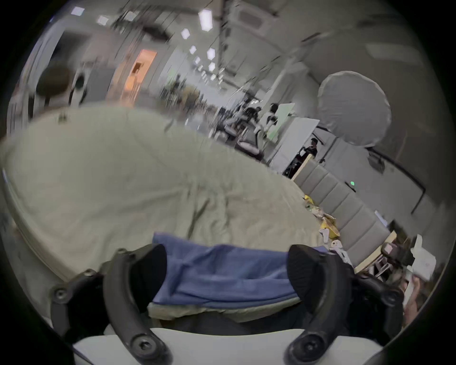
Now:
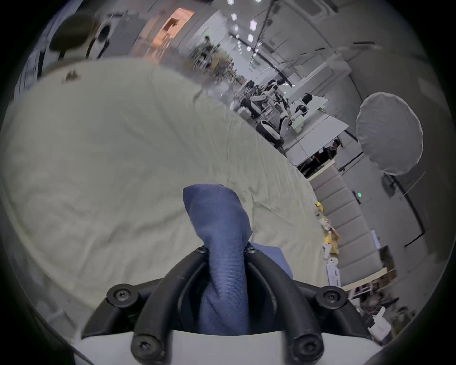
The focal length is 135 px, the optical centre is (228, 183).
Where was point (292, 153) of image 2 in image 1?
[275, 162]
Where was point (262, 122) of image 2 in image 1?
[239, 142]
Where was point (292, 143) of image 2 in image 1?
[272, 154]
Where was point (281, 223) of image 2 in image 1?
[262, 213]
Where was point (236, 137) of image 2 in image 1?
[207, 152]
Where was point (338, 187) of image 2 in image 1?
[320, 176]
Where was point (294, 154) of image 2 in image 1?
[277, 163]
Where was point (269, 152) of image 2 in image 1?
[244, 161]
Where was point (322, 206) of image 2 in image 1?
[311, 198]
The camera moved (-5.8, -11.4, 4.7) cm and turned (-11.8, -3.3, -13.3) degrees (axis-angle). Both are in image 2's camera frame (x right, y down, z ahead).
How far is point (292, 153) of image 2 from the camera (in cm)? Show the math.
In image 1: (275, 162)
Lens distortion: too large to triangulate
Estimated depth ≈ 331.7 cm
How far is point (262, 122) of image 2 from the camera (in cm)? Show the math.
In image 1: (239, 142)
Lens distortion: small
Without the rotation = (239, 142) rotated by (11.8, 3.3, 13.3) degrees = (262, 114)
Parallax in y = 114 - 122 = -8 px, too small to triangulate
Estimated depth ≈ 283.5 cm
